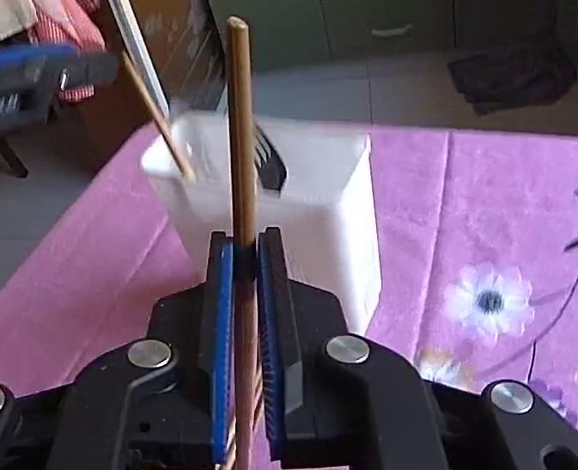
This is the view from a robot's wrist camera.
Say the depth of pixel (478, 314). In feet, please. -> 1.3 feet
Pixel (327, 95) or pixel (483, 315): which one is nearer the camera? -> Pixel (483, 315)
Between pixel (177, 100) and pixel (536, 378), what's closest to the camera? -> Pixel (536, 378)
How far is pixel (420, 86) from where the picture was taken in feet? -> 6.1 feet
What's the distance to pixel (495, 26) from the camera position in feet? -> 5.7 feet
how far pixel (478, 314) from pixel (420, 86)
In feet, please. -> 5.3 feet
